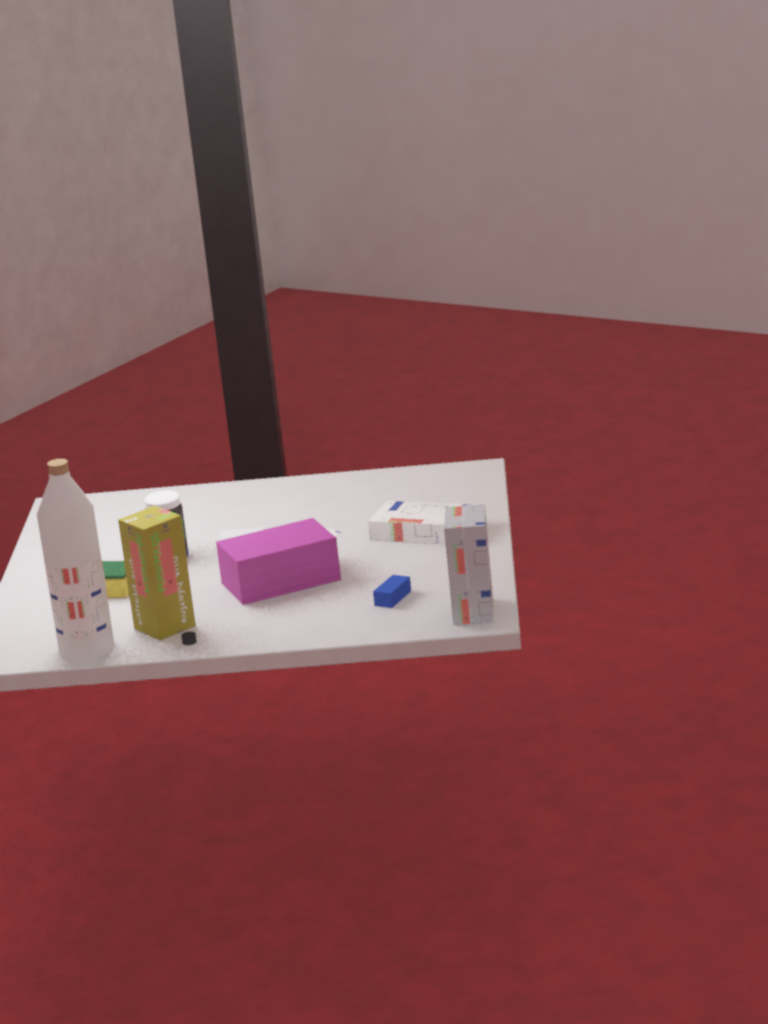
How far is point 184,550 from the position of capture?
3.703m

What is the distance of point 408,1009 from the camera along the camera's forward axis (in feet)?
12.443

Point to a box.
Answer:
[157,572]

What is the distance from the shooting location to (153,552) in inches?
144.28

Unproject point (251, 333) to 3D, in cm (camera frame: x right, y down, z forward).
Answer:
(-31.6, -42.6, 567.4)

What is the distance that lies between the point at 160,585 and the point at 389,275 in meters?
3.910

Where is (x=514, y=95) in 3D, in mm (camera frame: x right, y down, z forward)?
(384, -1225, 6990)

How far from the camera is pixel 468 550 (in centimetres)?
361.1

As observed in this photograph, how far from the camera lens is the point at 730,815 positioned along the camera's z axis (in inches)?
168.01

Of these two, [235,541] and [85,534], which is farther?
[235,541]

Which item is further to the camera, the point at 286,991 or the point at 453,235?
the point at 453,235

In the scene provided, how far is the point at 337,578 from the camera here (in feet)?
12.673

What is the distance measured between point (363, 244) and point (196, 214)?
0.544 m

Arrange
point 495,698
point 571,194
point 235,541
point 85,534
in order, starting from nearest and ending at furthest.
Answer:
point 85,534 < point 235,541 < point 495,698 < point 571,194

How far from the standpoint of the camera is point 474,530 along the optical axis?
3.599 m

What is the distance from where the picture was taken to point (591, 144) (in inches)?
271.82

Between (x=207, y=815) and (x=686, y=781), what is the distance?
89.6 centimetres

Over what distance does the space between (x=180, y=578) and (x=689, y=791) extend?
3.835ft
